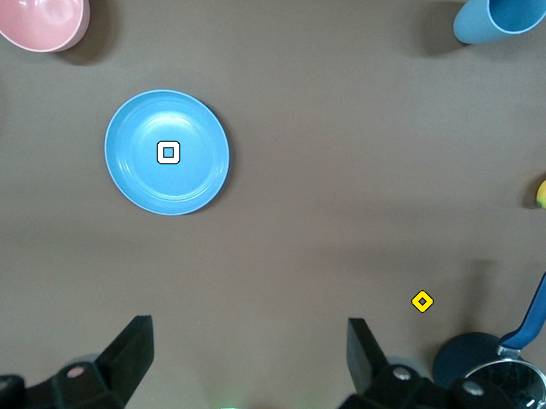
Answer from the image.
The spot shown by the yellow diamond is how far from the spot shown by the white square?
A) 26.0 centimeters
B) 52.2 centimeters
B) 52.2 centimeters
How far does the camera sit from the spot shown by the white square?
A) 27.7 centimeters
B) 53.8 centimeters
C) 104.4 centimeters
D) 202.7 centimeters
B) 53.8 centimeters
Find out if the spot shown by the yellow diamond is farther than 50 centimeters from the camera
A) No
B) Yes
B) Yes
